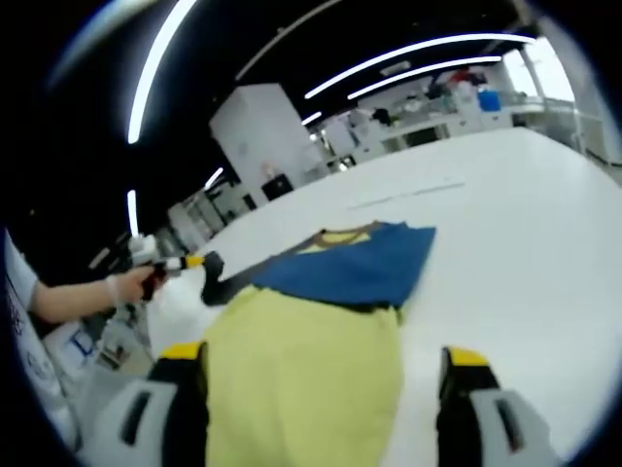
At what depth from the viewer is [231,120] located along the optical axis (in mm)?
2562

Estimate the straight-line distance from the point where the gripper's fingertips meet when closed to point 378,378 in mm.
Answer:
58

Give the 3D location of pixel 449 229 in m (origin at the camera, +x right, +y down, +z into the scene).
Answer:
(0.182, -0.031, 0.246)

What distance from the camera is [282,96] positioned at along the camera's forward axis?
2.799m

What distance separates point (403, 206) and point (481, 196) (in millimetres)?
158

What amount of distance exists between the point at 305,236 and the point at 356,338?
0.341 m

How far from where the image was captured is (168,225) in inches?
180.36

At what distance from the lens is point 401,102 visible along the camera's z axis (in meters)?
4.580

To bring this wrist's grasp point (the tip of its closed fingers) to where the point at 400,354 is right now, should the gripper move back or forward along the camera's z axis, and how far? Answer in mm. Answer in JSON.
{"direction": "forward", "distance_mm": 20}

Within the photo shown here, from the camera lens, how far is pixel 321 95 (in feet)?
15.135

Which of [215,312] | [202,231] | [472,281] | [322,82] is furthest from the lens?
[202,231]

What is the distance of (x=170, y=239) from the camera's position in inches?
181.69

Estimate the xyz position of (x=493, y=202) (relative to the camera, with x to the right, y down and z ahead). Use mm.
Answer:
(273, -76, 230)

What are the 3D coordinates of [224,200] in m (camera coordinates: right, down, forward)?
(-2.710, -1.416, 5.200)

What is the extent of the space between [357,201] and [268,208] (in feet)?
2.828

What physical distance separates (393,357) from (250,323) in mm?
221

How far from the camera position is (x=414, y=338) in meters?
0.154

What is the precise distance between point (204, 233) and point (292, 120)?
4167 mm

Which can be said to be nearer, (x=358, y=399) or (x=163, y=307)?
(x=358, y=399)

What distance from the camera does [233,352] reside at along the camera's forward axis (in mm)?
245

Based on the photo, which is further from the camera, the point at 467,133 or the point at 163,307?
the point at 467,133

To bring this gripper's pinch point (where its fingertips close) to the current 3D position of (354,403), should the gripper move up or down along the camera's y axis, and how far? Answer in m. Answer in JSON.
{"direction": "down", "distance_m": 0.064}

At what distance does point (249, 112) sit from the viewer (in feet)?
7.802

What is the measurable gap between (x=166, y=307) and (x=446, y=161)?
1141 millimetres

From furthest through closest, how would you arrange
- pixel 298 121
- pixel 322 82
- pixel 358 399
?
pixel 322 82 → pixel 298 121 → pixel 358 399

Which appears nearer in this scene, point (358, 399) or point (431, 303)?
point (358, 399)

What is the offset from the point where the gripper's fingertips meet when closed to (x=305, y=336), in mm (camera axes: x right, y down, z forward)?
(-28, 41, 89)
